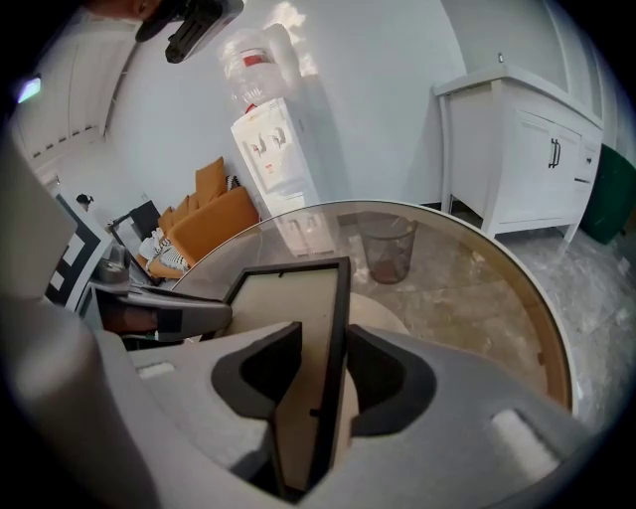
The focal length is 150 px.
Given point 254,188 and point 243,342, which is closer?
point 243,342

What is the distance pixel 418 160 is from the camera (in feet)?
2.41

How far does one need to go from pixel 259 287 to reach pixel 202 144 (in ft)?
4.77

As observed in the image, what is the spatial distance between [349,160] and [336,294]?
928mm

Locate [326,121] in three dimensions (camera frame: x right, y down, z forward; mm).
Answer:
(15, -747, 704)

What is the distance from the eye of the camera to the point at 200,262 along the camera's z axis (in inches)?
12.84

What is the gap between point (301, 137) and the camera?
1.949 feet

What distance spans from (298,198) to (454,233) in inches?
26.86

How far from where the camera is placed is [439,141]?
2.051 feet

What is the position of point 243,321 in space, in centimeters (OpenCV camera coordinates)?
(-8.7, 7.6, 14.5)

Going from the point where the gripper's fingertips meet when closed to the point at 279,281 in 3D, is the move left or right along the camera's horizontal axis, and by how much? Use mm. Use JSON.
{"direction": "left", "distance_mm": 46}

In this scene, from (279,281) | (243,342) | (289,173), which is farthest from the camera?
(289,173)

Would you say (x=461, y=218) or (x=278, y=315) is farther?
(x=461, y=218)

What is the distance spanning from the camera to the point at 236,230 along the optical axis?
993 millimetres

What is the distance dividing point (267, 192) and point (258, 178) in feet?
0.28

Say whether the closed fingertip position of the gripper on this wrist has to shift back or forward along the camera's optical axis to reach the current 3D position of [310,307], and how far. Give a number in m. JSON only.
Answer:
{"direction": "forward", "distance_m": 0.033}

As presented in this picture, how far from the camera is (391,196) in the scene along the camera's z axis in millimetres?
924

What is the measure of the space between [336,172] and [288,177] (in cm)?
35.5

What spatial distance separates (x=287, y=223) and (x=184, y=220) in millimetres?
749

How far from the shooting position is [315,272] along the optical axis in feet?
0.56

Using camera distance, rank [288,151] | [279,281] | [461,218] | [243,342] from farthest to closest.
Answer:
[461,218]
[288,151]
[279,281]
[243,342]

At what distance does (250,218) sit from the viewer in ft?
3.67

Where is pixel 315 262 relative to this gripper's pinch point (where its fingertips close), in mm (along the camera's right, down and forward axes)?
(-3, -40, 69)

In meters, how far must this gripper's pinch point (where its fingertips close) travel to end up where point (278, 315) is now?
0.05

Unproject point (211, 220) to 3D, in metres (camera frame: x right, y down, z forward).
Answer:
(-0.707, -0.201, 0.808)

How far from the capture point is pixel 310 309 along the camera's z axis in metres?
0.14

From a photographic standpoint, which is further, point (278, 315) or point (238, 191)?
point (238, 191)
